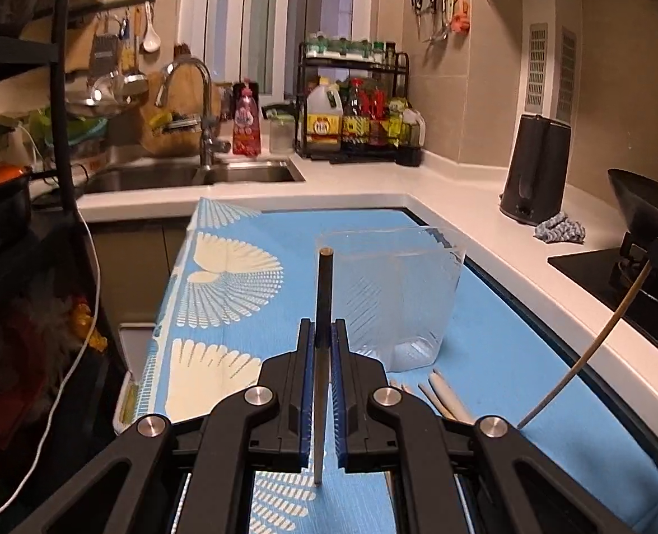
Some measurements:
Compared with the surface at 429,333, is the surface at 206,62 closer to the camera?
no

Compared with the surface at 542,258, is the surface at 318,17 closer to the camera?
no

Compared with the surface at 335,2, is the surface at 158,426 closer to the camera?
yes

